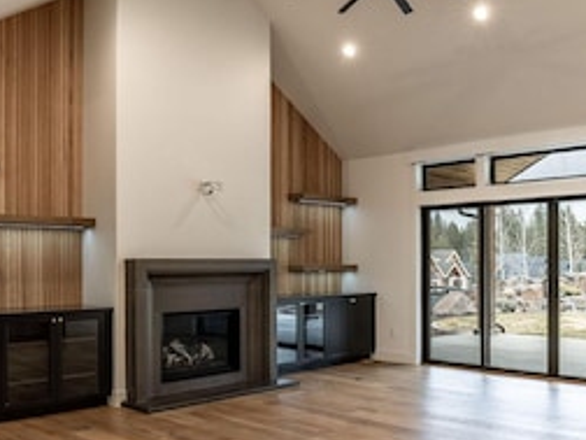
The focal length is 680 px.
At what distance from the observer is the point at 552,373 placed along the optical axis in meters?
7.31

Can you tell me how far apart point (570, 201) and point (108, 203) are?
15.9 feet

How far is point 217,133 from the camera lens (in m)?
7.04

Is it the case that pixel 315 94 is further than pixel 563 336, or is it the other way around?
pixel 315 94

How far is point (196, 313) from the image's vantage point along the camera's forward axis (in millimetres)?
6651

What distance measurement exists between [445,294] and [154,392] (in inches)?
160

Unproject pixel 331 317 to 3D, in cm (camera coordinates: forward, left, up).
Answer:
(855, -51, -126)

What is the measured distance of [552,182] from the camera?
24.2 feet

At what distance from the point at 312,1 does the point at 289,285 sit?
3419 mm

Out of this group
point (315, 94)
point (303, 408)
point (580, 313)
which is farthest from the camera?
point (315, 94)

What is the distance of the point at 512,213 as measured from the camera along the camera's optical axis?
25.9 ft

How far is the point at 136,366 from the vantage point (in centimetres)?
613

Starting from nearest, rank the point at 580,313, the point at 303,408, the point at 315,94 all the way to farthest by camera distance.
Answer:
1. the point at 303,408
2. the point at 580,313
3. the point at 315,94

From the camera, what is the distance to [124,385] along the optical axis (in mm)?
6316

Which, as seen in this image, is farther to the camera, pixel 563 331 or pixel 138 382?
pixel 563 331

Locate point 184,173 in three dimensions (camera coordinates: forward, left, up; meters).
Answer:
(6.75, 1.02, 0.43)

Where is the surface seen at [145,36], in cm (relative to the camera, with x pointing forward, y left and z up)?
(660, 134, 168)

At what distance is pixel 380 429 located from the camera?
5.19m

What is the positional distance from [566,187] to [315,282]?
344 cm

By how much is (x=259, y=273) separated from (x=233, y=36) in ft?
8.14

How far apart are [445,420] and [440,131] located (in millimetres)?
3879

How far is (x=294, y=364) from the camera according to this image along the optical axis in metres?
8.16

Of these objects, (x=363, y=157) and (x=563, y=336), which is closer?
(x=563, y=336)
